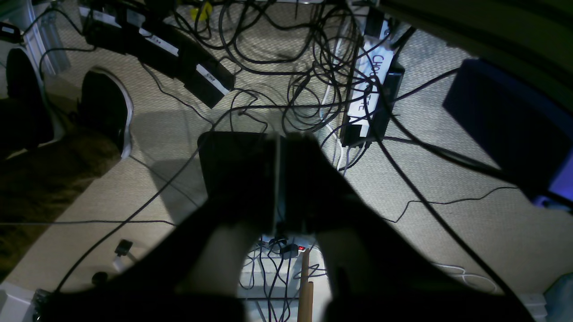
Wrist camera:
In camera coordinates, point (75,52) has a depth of 56.4 centimetres.
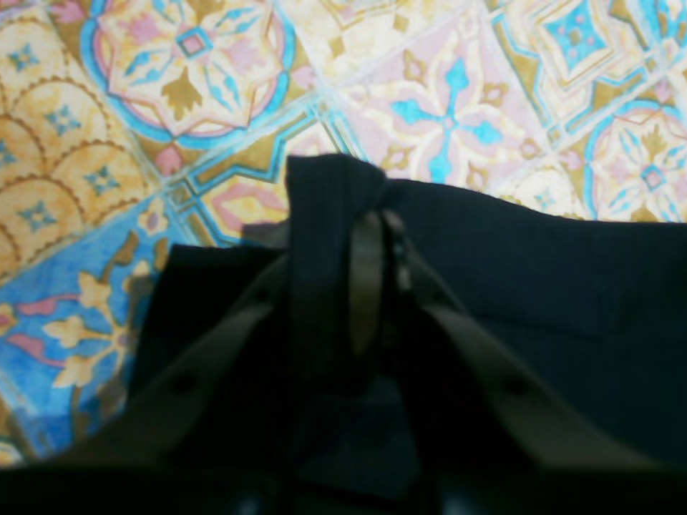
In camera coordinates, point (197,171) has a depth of 17.4 centimetres.
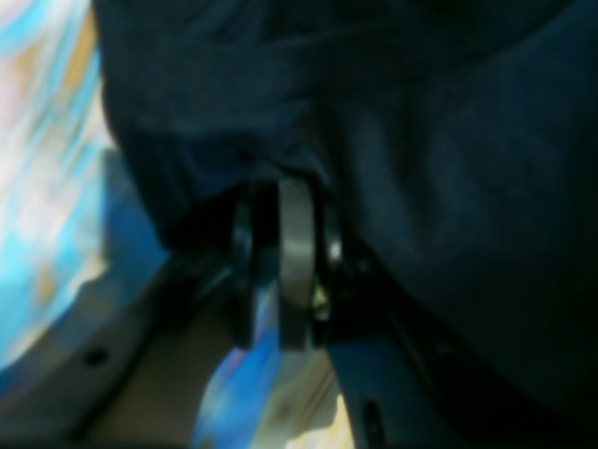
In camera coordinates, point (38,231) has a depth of 9.8 centimetres.
